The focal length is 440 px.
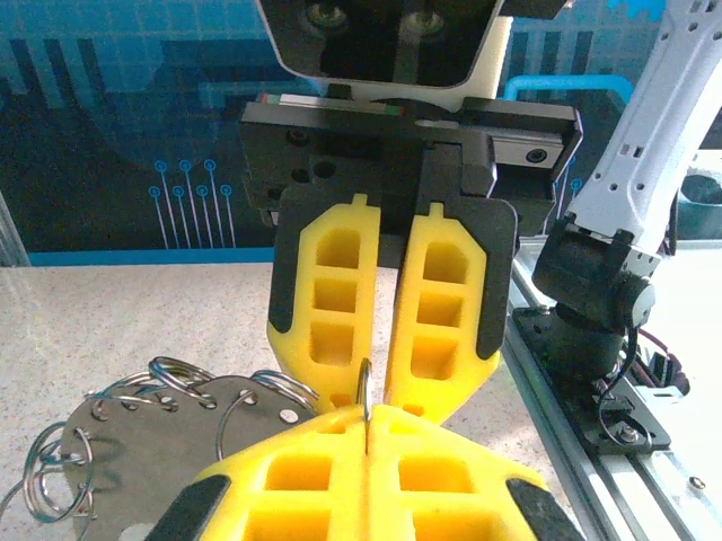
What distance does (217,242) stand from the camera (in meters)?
0.707

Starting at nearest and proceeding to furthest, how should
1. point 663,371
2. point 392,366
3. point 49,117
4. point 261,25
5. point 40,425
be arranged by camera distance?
point 392,366 < point 40,425 < point 663,371 < point 261,25 < point 49,117

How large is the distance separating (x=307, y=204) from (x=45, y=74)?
0.677m

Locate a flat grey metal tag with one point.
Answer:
[124, 434]

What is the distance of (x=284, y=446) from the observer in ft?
0.237

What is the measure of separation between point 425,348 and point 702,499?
0.338m

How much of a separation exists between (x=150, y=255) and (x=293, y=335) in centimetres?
67.6

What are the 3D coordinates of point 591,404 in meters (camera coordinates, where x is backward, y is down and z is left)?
(-0.380, 0.117, -0.201)

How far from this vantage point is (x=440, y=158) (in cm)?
11.4

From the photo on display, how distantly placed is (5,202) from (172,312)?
37.7cm

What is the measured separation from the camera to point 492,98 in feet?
0.425

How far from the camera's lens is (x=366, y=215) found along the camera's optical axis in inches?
4.38

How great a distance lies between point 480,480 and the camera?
6.3cm

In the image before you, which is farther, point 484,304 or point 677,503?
point 677,503

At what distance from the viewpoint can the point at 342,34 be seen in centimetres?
9.2

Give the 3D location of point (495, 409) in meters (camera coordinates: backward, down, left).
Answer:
(-0.390, 0.125, -0.120)

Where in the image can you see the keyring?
(366,386)

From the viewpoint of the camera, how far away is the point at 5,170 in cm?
64.6

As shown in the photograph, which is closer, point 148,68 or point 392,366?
point 392,366
